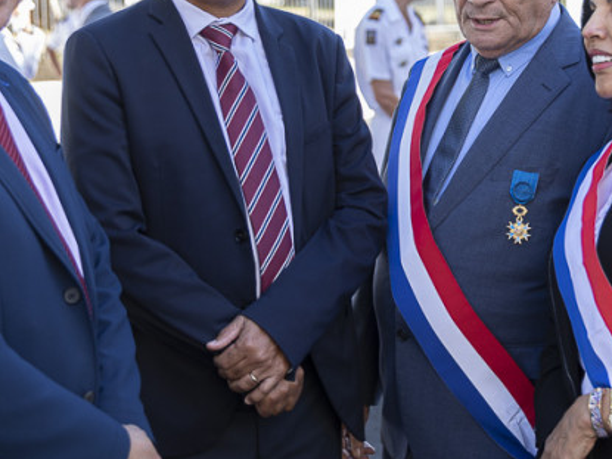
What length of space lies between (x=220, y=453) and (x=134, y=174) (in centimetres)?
65

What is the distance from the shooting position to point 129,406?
196cm

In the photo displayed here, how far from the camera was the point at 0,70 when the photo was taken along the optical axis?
2064mm

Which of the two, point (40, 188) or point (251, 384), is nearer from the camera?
point (40, 188)

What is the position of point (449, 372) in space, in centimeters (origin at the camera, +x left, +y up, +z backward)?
(-32, -32, -232)

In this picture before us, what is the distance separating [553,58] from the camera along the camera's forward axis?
233cm

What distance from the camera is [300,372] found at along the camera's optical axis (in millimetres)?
2376

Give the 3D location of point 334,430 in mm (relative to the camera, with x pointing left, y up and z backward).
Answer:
(-68, -481, -2532)

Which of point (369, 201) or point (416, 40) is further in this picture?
point (416, 40)

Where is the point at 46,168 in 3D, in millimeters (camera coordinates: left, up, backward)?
(480, 113, -1935)

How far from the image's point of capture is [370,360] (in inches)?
106

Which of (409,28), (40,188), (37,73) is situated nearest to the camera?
(40,188)

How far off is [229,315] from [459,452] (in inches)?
23.3

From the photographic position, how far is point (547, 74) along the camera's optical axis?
2.30 meters

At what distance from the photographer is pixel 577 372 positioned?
2.10m

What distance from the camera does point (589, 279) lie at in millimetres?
1973

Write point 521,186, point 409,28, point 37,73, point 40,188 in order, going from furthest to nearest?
point 37,73 > point 409,28 > point 521,186 > point 40,188

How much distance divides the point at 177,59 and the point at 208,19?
0.14 metres

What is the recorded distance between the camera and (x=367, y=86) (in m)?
7.59

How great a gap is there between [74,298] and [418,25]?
6326 mm

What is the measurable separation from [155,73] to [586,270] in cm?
103

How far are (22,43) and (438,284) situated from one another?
6.20 metres

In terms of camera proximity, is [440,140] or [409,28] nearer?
[440,140]
